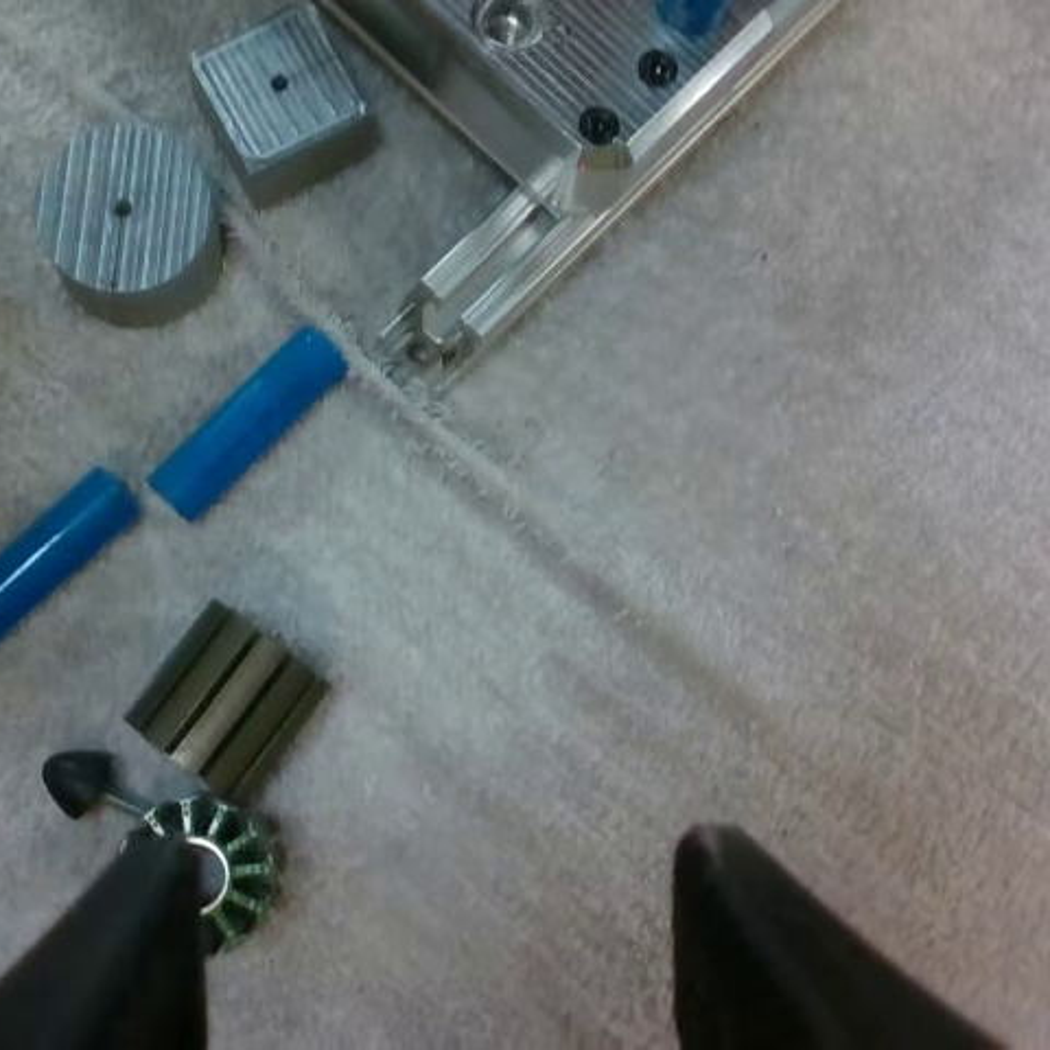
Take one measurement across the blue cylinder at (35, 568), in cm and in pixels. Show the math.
Real size ≈ 1.7 cm
Opposite edges: (13, 542), (55, 590)
Apparent size = sqrt((55 - 13)^2 + (590 - 542)^2) = 64 px
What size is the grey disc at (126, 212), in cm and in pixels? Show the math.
Real size ≈ 5.4 cm
Opposite edges: (115, 124), (140, 324)
Apparent size = sqrt((140 - 115)^2 + (324 - 124)^2) = 202 px
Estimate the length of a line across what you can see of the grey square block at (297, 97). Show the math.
Real size ≈ 4.0 cm
Opposite edges: (220, 137), (347, 72)
Apparent size = sqrt((347 - 220)^2 + (137 - 72)^2) = 143 px
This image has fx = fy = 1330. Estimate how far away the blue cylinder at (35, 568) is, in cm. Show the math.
Depth = focal length * real size / apparent size = 1330 * 1.7 / 64 = 35.3 cm
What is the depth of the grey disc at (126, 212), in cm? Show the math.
Depth = focal length * real size / apparent size = 1330 * 5.4 / 202 = 35.6 cm
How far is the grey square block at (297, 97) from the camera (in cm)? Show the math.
Depth = focal length * real size / apparent size = 1330 * 4.0 / 143 = 37.2 cm
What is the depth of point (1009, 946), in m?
0.366
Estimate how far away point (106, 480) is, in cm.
36.9
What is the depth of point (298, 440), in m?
0.386
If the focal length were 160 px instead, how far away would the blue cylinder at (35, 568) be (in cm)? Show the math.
Depth = focal length * real size / apparent size = 160 * 1.7 / 64 = 4.2 cm
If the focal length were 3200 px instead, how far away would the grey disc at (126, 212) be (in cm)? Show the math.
Depth = focal length * real size / apparent size = 3200 * 5.4 / 202 = 85.5 cm
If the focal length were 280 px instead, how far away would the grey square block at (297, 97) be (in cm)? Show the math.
Depth = focal length * real size / apparent size = 280 * 4.0 / 143 = 7.8 cm
